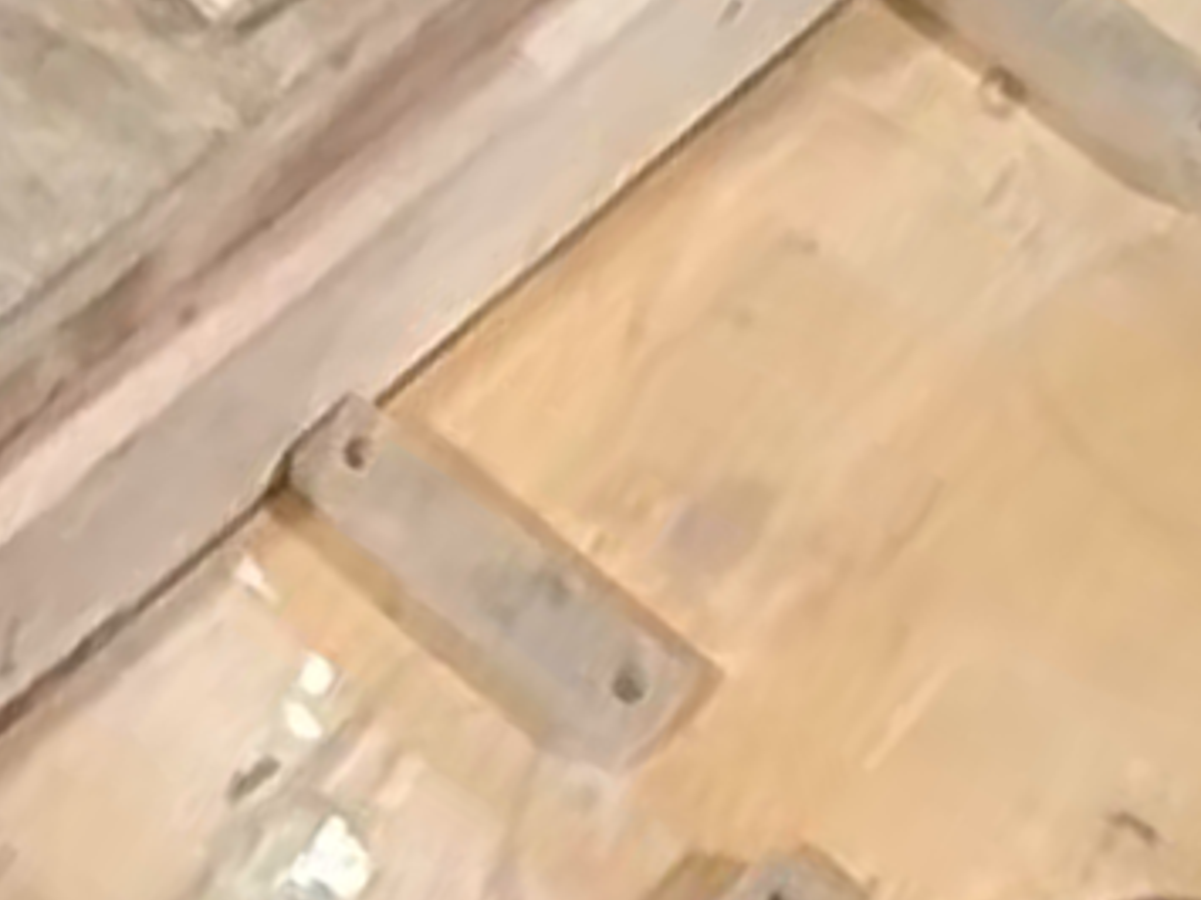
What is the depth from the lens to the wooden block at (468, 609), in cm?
66.3
